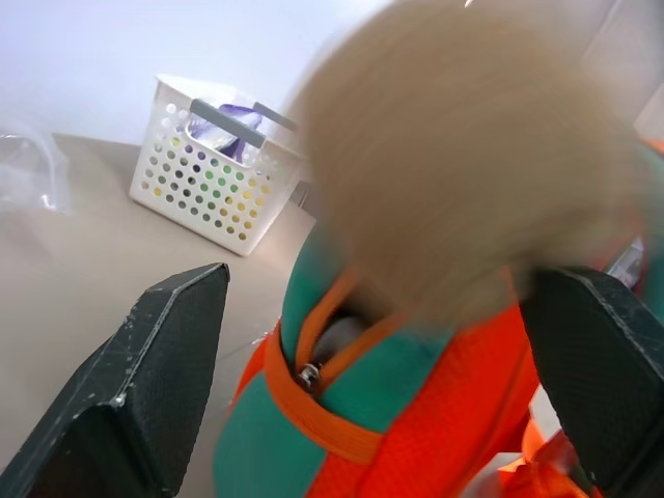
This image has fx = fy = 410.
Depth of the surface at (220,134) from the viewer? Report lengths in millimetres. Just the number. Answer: 440
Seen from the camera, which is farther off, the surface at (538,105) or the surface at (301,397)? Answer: surface at (301,397)
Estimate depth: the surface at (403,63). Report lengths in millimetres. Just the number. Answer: 79
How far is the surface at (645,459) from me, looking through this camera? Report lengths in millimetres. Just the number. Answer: 63
